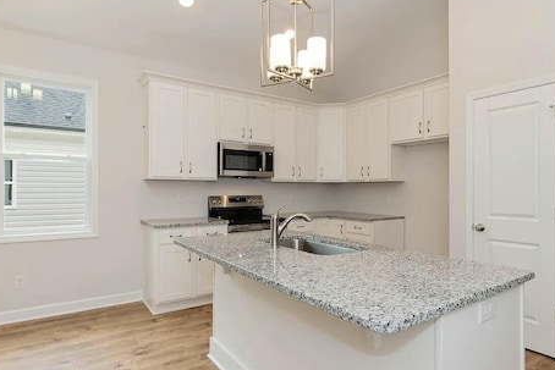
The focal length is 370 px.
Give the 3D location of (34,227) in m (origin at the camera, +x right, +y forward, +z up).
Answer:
(-2.39, 3.76, -0.43)

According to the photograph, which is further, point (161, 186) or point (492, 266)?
point (161, 186)

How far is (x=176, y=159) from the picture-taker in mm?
4076

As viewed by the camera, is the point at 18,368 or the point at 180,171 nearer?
the point at 18,368

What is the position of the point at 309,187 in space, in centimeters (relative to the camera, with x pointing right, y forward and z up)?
(50, 547, -4)

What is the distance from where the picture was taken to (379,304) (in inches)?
46.7

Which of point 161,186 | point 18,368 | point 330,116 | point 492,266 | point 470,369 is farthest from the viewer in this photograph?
point 330,116

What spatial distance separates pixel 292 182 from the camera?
207 inches

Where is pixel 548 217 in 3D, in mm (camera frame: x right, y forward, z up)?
(1974, 2557, -241)

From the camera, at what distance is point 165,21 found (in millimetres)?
3827

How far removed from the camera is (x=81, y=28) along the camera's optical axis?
12.2 ft

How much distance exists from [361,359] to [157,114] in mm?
3289

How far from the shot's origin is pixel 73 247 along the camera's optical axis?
3.87 metres

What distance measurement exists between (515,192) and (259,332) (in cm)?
218

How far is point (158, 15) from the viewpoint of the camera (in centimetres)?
374

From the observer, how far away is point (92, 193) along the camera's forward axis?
3978mm

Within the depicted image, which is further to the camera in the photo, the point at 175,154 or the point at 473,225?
the point at 175,154

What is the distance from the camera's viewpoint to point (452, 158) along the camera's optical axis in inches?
123

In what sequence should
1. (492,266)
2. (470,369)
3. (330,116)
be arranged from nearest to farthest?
(470,369)
(492,266)
(330,116)

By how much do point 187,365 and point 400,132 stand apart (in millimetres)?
3356

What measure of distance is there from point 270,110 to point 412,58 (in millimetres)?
1867

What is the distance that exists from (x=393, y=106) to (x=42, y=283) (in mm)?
4274

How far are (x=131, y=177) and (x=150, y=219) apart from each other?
51 centimetres
